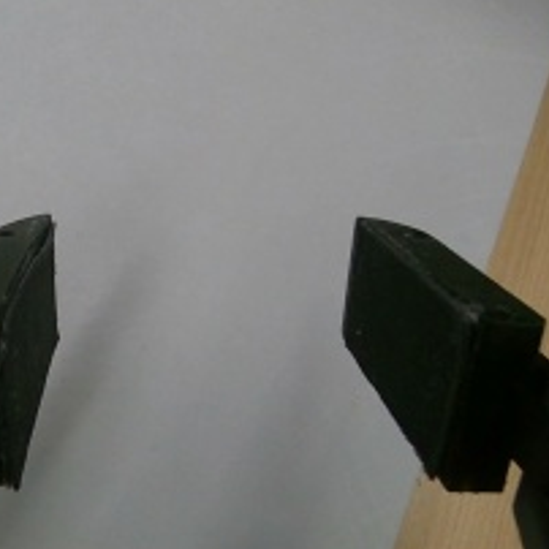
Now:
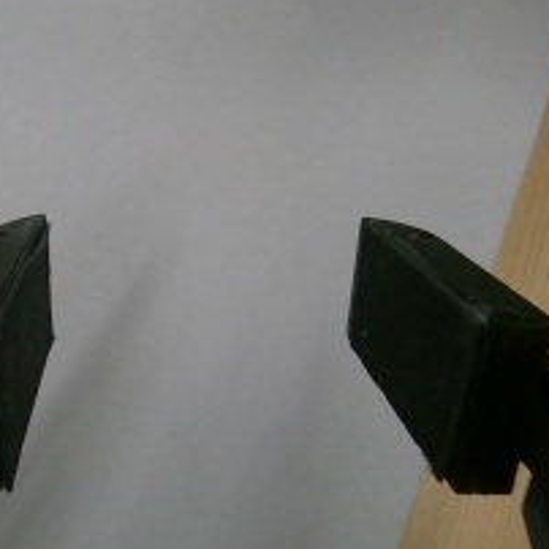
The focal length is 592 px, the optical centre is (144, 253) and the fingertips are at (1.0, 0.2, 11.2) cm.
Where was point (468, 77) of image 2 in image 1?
[462, 77]
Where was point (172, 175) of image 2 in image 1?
[162, 174]
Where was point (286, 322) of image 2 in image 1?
[278, 326]
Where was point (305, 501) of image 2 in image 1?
[296, 505]
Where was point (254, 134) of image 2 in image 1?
[245, 133]
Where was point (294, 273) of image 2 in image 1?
[286, 276]
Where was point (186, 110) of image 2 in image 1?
[176, 106]
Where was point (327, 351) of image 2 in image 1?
[321, 351]
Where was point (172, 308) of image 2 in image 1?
[161, 311]
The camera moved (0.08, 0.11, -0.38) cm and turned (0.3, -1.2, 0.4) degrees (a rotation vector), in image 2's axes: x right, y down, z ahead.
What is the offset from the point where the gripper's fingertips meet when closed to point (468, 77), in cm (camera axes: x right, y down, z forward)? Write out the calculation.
In image 1: (462, 77)
Lens distortion: small
With the camera's turn undone = (462, 77) rotated by (-0.3, 1.2, -0.4) degrees = (476, 76)
Shift in x = 476 − 468 = 8 px, too small to triangulate
Depth ≈ 22.4 cm
Right of the camera = (x − centre x) × depth ÷ focal length = (468 − 144) × 22.4 ÷ 592 = 12.3 cm
Down from the camera = (y − centre y) × depth ÷ focal length = (77 − 253) × 22.4 ÷ 592 = -6.7 cm
From the fingertips = (right, down, depth) − fingertips = (12.3, -6.7, 22.4) − (1.0, 0.2, 11.2) = (11.3, -6.9, 11.2) cm
If I closed now, would that point be between the fingertips? no
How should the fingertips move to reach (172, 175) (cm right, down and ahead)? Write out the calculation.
In image 1: (162, 174)
Lens distortion: small
With the camera's turn undone = (162, 174) rotated by (-0.3, 1.2, -0.4) degrees = (174, 177)
Shift in x = 174 − 172 = 2 px, too small to triangulate
Depth ≈ 18.6 cm
Right of the camera = (x − centre x) × depth ÷ focal length = (172 − 144) × 18.6 ÷ 592 = 0.9 cm
Down from the camera = (y − centre y) × depth ÷ focal length = (175 − 253) × 18.6 ÷ 592 = -2.5 cm
From the fingertips = (right, down, depth) − fingertips = (0.9, -2.5, 18.6) − (1.0, 0.2, 11.2) = (-0.1, -2.7, 7.4) cm
If I closed now, would that point be between the fingertips? no
